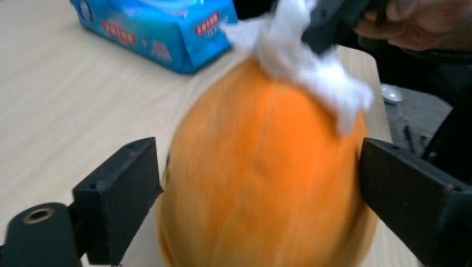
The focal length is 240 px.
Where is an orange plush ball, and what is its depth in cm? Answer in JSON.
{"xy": [261, 206], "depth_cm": 8.3}
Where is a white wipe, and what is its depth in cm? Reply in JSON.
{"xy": [266, 36], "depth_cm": 9.3}
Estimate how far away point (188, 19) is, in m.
0.26
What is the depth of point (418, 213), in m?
0.07
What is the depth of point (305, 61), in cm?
9.5
